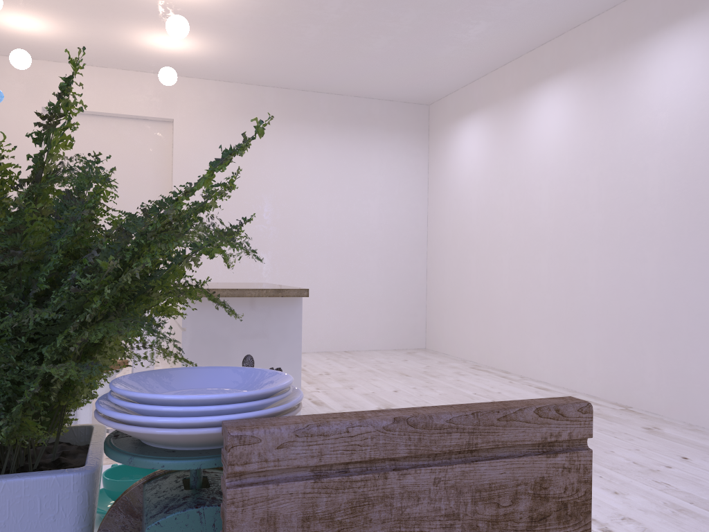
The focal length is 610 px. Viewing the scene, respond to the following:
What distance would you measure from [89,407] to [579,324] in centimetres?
398

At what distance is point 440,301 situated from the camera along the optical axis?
23.2ft

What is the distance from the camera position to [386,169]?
284 inches

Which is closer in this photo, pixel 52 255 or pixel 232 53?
pixel 52 255

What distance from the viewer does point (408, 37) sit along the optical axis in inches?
207

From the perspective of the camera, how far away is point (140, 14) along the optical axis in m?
4.84

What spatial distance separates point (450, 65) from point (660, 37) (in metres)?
2.16

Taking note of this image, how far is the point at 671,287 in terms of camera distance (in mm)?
4041

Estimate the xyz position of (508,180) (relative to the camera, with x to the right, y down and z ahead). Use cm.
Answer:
(146, -81, 582)

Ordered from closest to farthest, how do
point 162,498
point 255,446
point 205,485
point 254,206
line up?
point 255,446 < point 162,498 < point 205,485 < point 254,206

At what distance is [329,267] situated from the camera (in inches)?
274

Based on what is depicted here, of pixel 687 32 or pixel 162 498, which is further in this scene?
pixel 687 32

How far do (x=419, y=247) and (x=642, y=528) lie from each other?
5202 mm

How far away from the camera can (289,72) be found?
623 centimetres

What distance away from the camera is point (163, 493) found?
48cm

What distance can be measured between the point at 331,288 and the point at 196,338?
3.76 metres

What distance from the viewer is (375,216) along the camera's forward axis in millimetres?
7161

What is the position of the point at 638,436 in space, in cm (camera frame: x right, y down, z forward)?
(166, 100, 358)

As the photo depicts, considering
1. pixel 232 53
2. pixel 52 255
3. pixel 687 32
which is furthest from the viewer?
pixel 232 53

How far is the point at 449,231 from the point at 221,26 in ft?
10.6

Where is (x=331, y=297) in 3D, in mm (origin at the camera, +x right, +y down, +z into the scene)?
(-256, 358, 6982)

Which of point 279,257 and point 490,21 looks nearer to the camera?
point 490,21

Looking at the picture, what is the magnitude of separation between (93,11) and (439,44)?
9.36 ft
